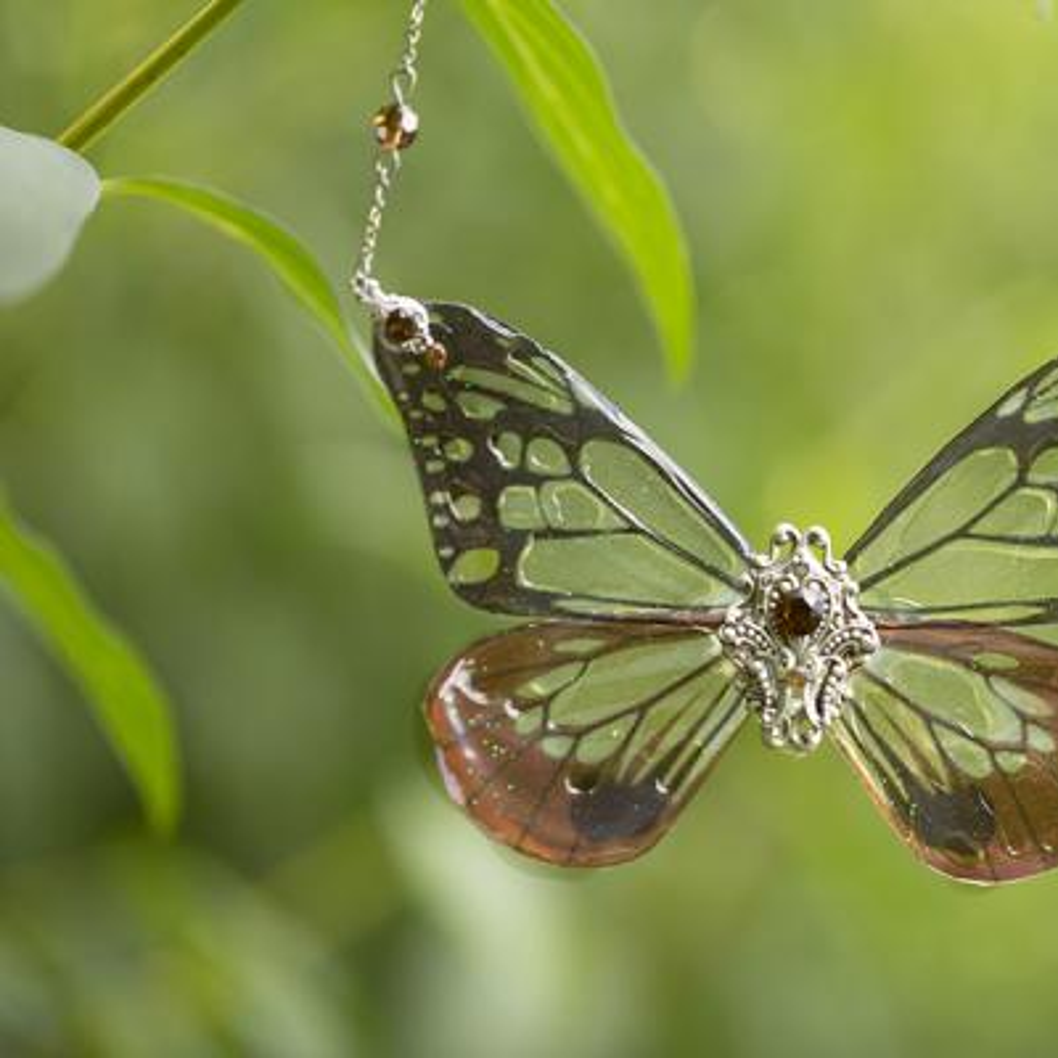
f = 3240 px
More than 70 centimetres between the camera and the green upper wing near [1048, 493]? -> no
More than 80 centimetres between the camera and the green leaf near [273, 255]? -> no
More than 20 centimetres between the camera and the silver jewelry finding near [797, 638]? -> yes
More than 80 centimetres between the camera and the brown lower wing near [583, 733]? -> no
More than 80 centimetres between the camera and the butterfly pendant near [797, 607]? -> no
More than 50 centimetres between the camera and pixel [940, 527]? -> no
